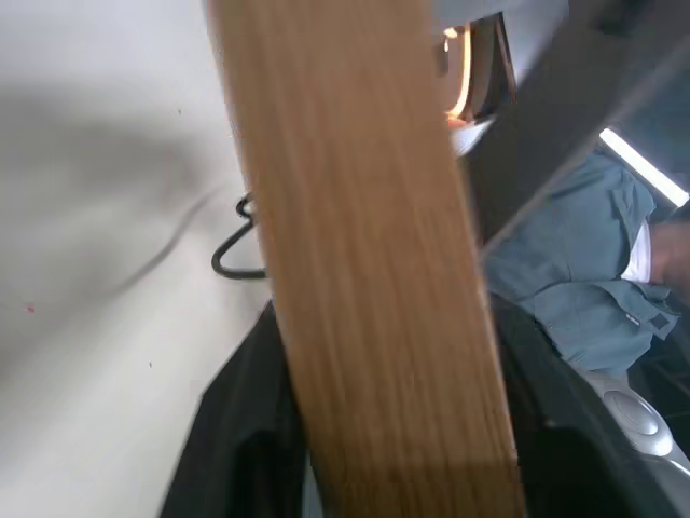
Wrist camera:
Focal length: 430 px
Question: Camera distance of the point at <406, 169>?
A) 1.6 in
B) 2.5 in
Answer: B

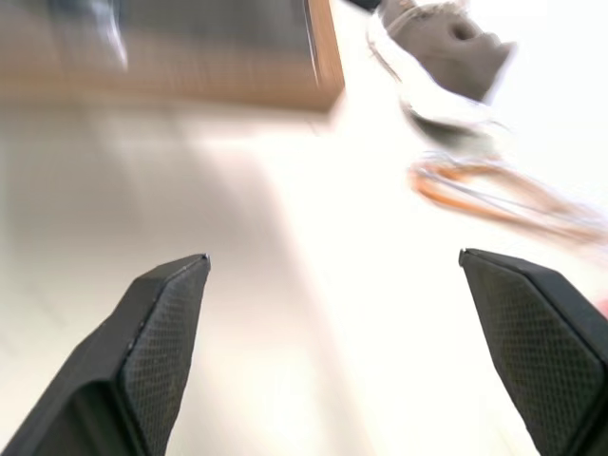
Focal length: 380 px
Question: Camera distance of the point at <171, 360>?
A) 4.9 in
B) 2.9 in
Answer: B

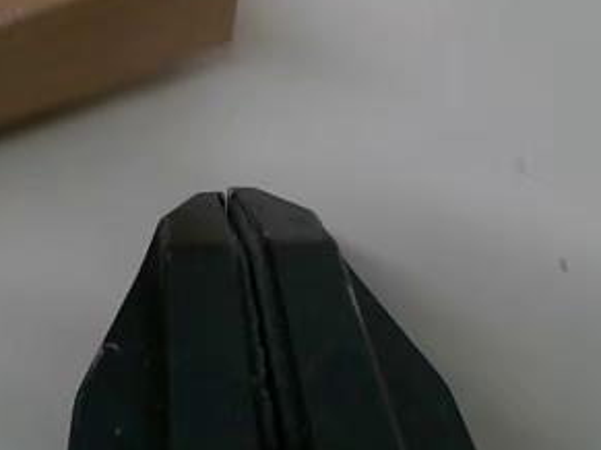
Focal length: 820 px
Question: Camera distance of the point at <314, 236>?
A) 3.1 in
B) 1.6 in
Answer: A

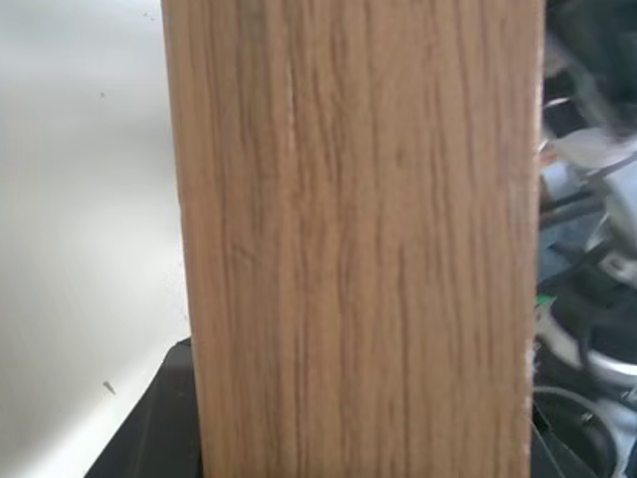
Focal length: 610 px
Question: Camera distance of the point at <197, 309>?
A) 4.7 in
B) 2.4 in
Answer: B

